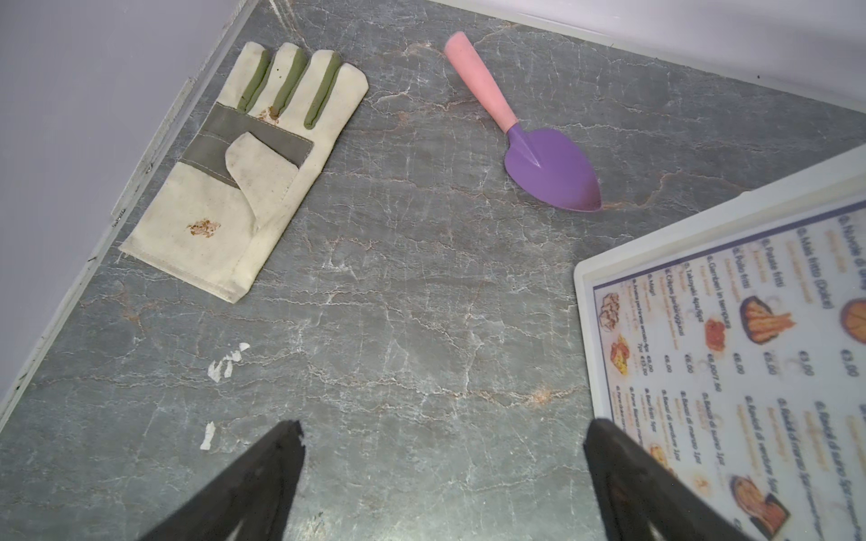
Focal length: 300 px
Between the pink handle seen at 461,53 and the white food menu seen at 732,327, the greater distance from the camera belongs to the pink handle.
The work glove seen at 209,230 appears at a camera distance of 0.29 m.
